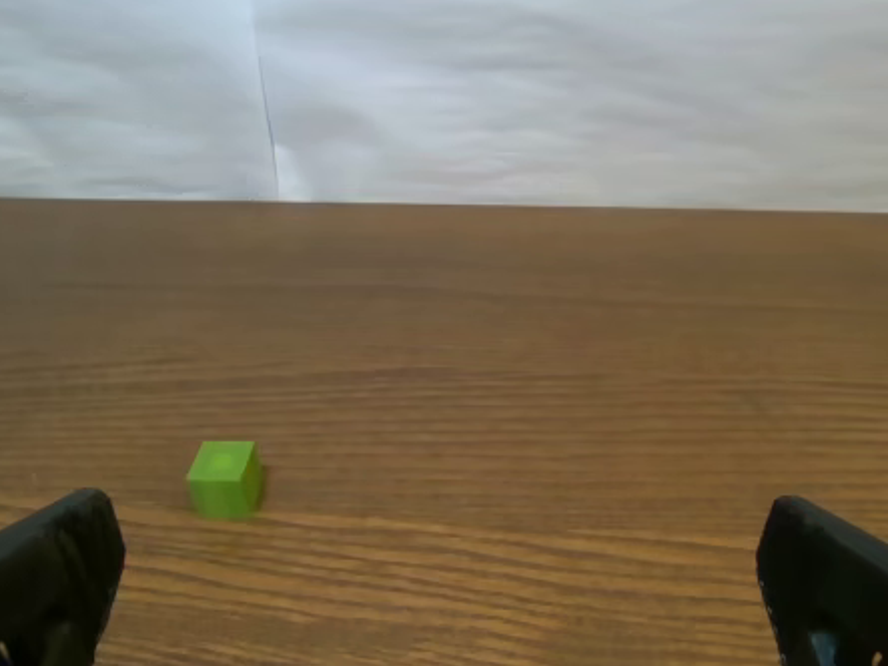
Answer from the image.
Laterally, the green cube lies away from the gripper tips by 102 millimetres left.
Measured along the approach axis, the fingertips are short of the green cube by 161 millimetres.
